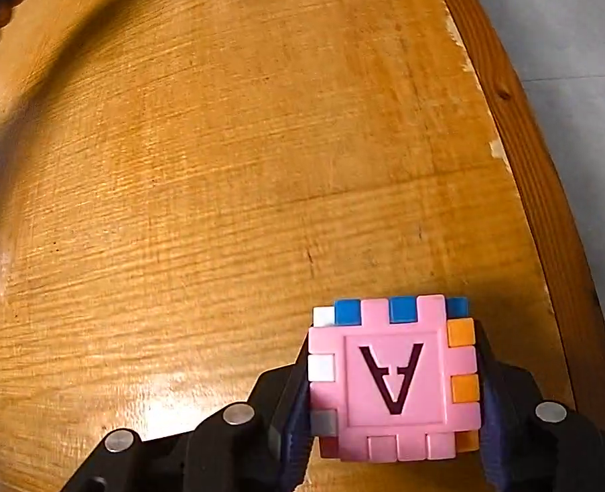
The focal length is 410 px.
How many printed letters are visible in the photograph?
There is one printed letter visible.
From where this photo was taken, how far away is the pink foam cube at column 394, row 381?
8.6 centimetres
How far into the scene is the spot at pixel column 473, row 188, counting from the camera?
13.1 centimetres
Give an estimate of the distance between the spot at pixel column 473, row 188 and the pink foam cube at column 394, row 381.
7.7 centimetres
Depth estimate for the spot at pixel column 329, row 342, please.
9.3 centimetres
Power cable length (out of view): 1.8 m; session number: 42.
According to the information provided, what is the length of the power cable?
The power cable is stated to be 1.8 m long.
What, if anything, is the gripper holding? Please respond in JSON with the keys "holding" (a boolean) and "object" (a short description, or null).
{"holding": true, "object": "cube with a pink face and blue, orange and white edges"}
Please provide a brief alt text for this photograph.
A black gripper holds a multicoloured interlocking cube with a pink face above a wooden surface.
